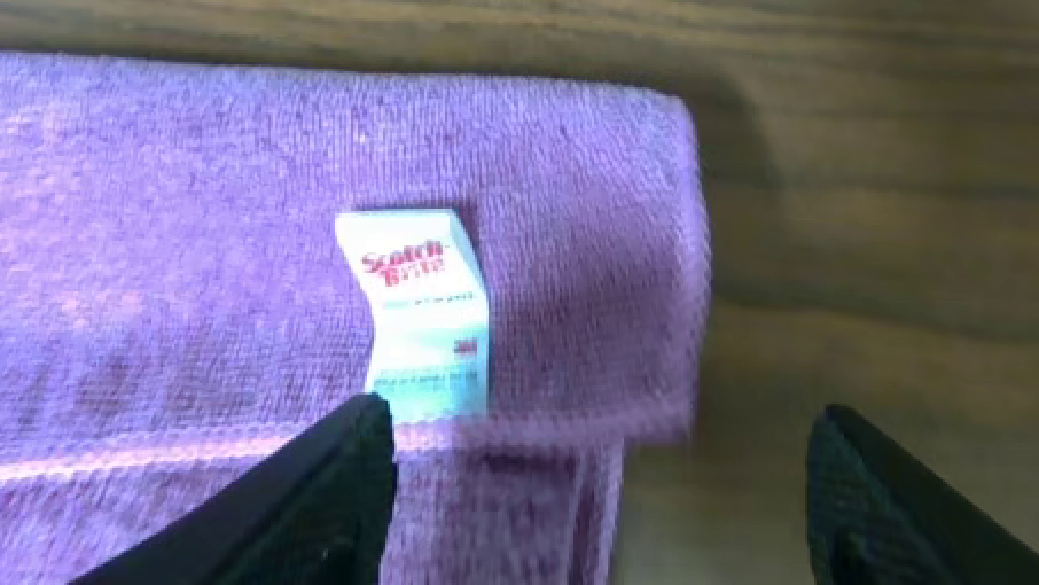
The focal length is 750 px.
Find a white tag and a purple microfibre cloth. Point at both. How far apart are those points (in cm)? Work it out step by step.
White tag: at (404, 246), depth ≈ 11.9 cm
Purple microfibre cloth: at (125, 315), depth ≈ 13.1 cm
Difference across the image ≈ 5.5 cm
Depth difference = 13.1 - 11.9 = 1.2 cm
Total distance = √(difference across the image² + depth difference²) = √(5.5² + 1.2²) = 5.6 cm
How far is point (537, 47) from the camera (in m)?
0.169
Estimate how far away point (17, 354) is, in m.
0.130
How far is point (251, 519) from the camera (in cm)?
6.2
